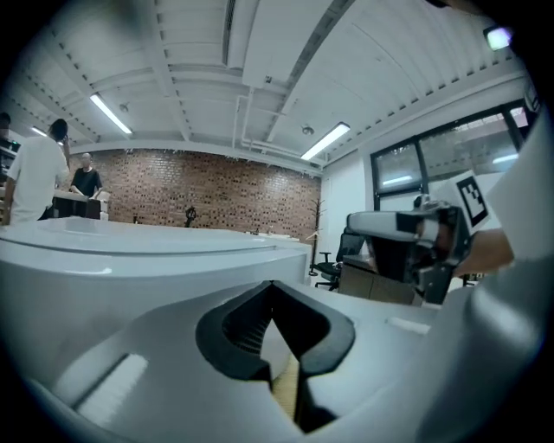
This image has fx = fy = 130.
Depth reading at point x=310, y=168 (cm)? I'd estimate 313 centimeters.
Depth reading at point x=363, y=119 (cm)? I'd estimate 162 centimeters.
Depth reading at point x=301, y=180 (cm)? I'd estimate 318 centimeters.
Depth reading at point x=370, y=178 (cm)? I'd estimate 211 centimeters.
